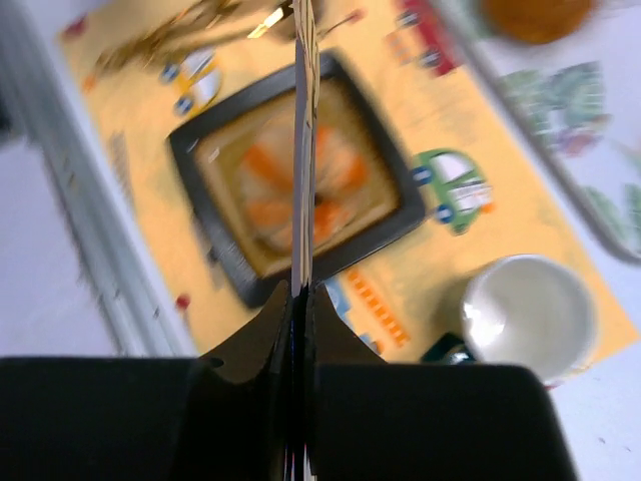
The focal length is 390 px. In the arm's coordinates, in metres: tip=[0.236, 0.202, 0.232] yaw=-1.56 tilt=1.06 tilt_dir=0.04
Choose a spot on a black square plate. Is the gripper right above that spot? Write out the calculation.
Black square plate: pixel (254, 288)
Going straight down, the gripper lands at: (324, 303)
Error right in the picture ≈ -0.063 m
Error up in the picture ≈ 0.014 m
Picture right, in the arm's axes = (cos(yaw), sin(yaw)) = (cos(-1.56), sin(-1.56)) = (0.011, -1.000)
Picture up, in the arm's axes = (-sin(yaw), cos(yaw)) = (1.000, 0.011)
Move = error right × picture right + error up × picture up = -0.063 × (0.011, -1.000) + 0.014 × (1.000, 0.011) = (0.013, 0.063) m
Goal = tip + move = (0.236, 0.202) + (0.013, 0.063) = (0.249, 0.265) m
Distance to move = √(0.013² + 0.063²) = 0.064 m
Lined up (within 0.02 m)? 0.064 ≥ 0.02, so no
